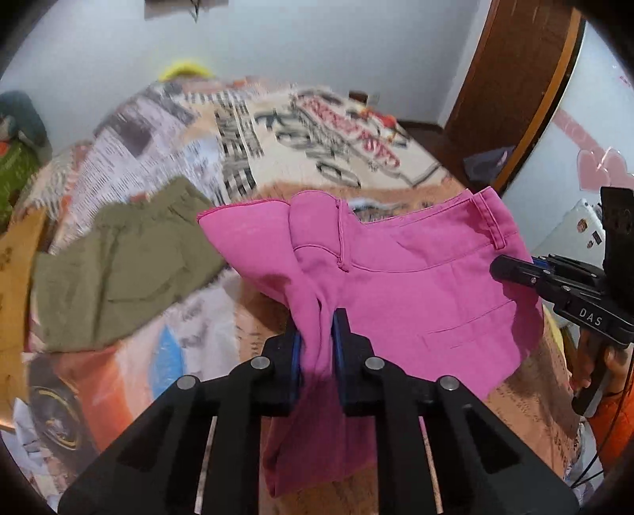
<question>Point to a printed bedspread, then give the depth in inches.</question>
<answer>[277, 130], 16.1 inches</answer>
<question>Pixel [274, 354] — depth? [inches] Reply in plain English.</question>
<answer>The z-distance from the camera to pixel [274, 354] is 3.5 inches.</answer>
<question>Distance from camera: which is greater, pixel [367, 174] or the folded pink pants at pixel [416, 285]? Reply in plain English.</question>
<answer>Measured from the camera, the farther of pixel [367, 174] and the folded pink pants at pixel [416, 285] is pixel [367, 174].</answer>
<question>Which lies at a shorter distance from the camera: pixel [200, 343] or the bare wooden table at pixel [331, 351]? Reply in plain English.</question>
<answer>No bare wooden table in view, so I can't say.</answer>
